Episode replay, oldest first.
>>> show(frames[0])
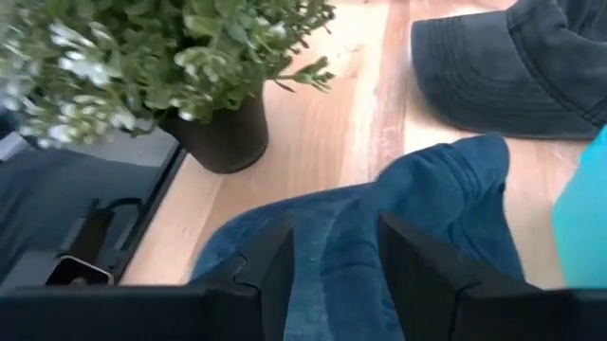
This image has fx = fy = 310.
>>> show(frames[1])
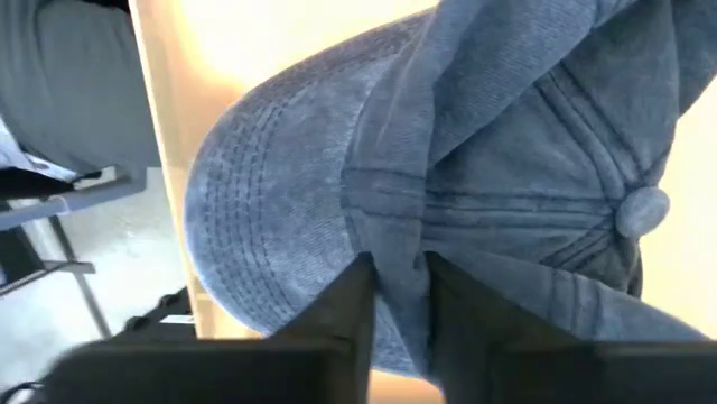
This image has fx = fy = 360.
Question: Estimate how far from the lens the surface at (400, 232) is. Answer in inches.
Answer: I'd estimate 3.4 in.

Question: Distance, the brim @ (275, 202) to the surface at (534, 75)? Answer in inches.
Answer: Looks like 3.2 in.

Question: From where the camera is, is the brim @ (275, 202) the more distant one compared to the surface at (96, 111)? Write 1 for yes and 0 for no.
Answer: 0

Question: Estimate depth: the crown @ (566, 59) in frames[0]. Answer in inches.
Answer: Maybe 8.3 in.

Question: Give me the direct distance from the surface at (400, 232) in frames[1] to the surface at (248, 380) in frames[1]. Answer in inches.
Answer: Straight line: 2.2 in.

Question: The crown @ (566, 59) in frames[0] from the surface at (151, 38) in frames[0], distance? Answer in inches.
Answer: Straight line: 10.2 in.

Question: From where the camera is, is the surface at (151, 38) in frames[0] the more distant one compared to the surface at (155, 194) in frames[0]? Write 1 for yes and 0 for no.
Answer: 0

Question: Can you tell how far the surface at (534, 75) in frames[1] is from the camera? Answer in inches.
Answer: Estimated at 3.4 in.

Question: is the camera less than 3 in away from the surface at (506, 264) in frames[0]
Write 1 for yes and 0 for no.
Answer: 0

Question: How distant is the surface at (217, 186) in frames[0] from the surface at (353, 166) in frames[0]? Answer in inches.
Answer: ~4.3 in

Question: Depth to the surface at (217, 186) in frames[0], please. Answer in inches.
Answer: That's 9.8 in.

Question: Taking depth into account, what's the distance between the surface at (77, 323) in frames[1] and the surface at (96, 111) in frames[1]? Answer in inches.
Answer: roughly 55.7 in

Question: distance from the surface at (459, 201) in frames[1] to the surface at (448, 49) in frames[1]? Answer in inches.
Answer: Approximately 1.6 in.

